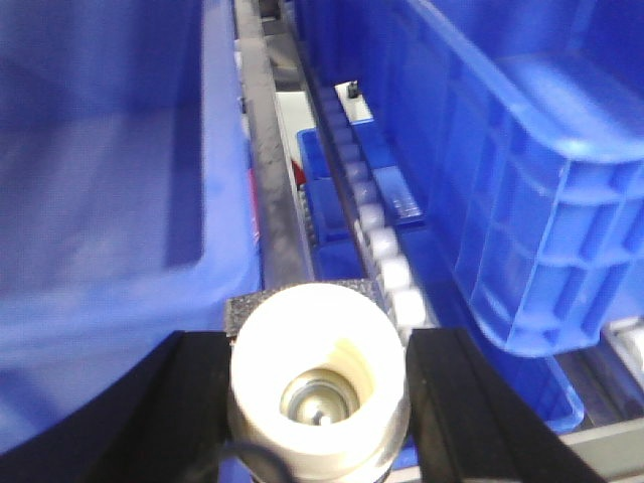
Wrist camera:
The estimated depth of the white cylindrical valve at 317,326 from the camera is 0.101 m.
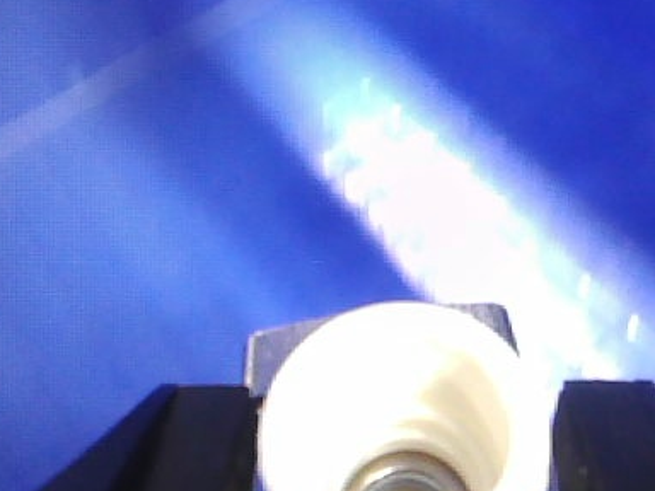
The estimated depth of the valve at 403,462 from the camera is 0.113 m.
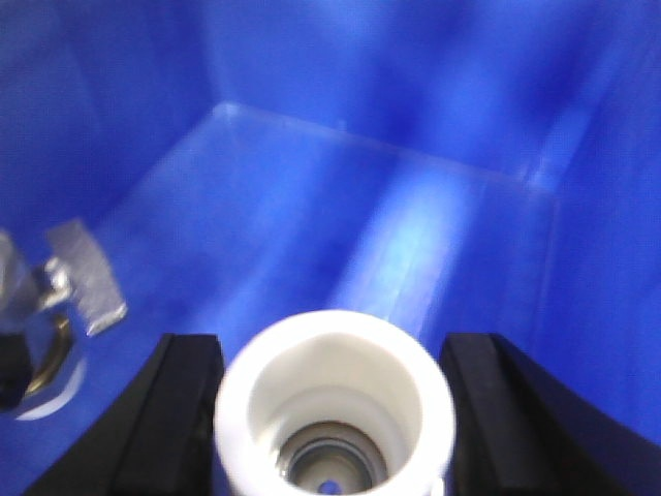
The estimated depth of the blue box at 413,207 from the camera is 0.363 m.
